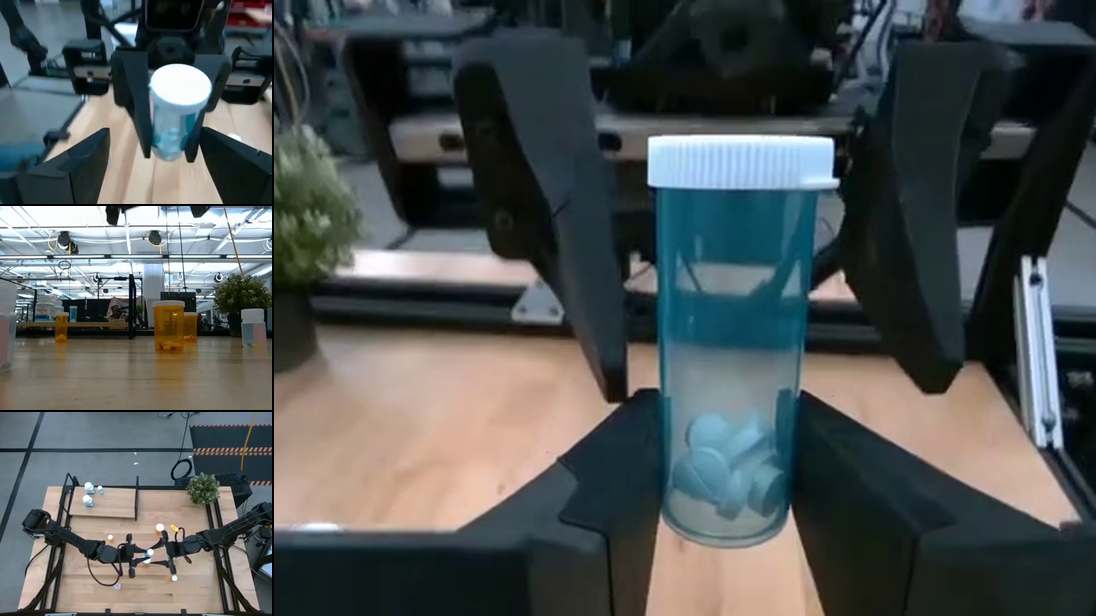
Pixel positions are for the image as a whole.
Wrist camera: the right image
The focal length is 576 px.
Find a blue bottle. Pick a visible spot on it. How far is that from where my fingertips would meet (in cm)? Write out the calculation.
Where the fingertips would meet: at (719, 425), depth ≈ 11.0 cm
Blue bottle: at (736, 336), depth ≈ 8.2 cm
Ahead = object depth - fingertip depth = 8.2 - 11.0 = -2.8 cm
Right of the fingertips ≈ 0.0 cm
Down from the fingertips ≈ -1.7 cm
Total distance = √(ahead² + right² + down²) = √((-2.8)² + 0.0² + (-1.7)²) = 3.3 cm
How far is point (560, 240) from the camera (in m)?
0.106
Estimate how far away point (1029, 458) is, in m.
0.419
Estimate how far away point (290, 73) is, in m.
3.897
